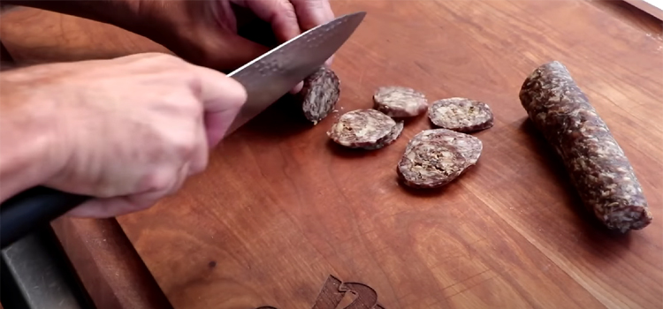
<question>How far does the stainless steel blade at 289,64 lie from the point of view of this shot?
[1] 42.7 inches
[2] 24.4 inches</question>
<answer>2</answer>
<question>How far into the scene is the sliced salami round at 452,140, counting from the camera?
[1] 41.7 inches
[2] 25.5 inches</question>
<answer>2</answer>
